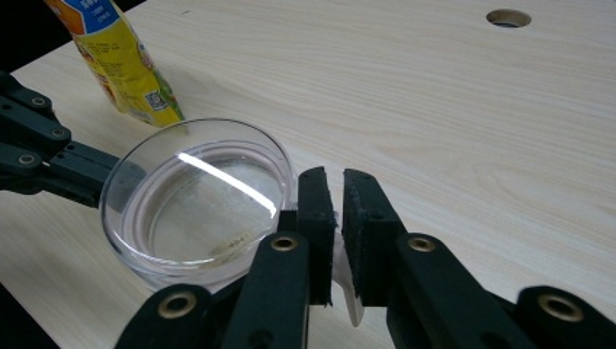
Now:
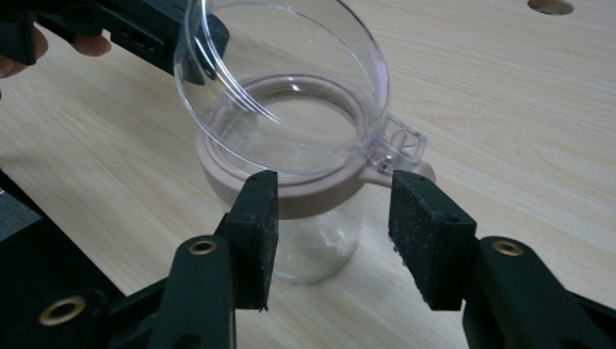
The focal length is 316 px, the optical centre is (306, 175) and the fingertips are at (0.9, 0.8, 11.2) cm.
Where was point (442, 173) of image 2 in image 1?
[401, 211]
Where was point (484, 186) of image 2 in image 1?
[443, 222]
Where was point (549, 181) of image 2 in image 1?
[508, 210]
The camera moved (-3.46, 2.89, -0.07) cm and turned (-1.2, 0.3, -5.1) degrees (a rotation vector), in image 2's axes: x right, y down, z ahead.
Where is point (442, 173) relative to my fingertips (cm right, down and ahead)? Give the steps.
Match in image 1: (401, 211)
Lens distortion: small
Without the rotation = (401, 211) rotated by (1.2, -0.3, 5.1) degrees = (396, 212)
Disparity in x = 396 - 442 = -46 px
Pixels from centre = 396 - 306 = 90 px
Depth = (focal length * move right - pixels from centre * move ahead) / disparity = (316 * (-3.46) - 90 * (-0.07)) / (-46) = (-1093.36 - (-6.3)) / (-46) = -1087.06 / (-46) = 23.6 cm
Right of the camera = (x - centre x) * depth / focal length = (442 - 306) * 23.6 / 316 = 10.2 cm
Down from the camera = (y - centre y) * depth / focal length = (173 - 175) * 23.6 / 316 = -0.1 cm
Offset = (right, down, depth) - fingertips = (10.2, -0.1, 23.6) - (0.9, 0.8, 11.2) = (9.3, -0.9, 12.4) cm
Would closing now pinch that exact spot? no
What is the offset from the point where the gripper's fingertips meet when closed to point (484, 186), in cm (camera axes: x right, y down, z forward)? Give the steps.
Match in image 1: (443, 222)
Lens distortion: small
Without the rotation = (443, 222) rotated by (1.2, -0.3, 5.1) degrees = (436, 227)
Disparity in x = 436 - 484 = -48 px
Pixels from centre = 436 - 306 = 130 px
Depth = (focal length * move right - pixels from centre * move ahead) / disparity = (316 * (-3.46) - 130 * (-0.07)) / (-48) = (-1093.36 - (-9.1)) / (-48) = -1084.26 / (-48) = 22.6 cm
Right of the camera = (x - centre x) * depth / focal length = (484 - 306) * 22.6 / 316 = 12.7 cm
Down from the camera = (y - centre y) * depth / focal length = (186 - 175) * 22.6 / 316 = 0.8 cm
Offset = (right, down, depth) - fingertips = (12.7, 0.8, 22.6) - (0.9, 0.8, 11.2) = (11.8, 0.0, 11.4) cm
Would closing now pinch that exact spot? no
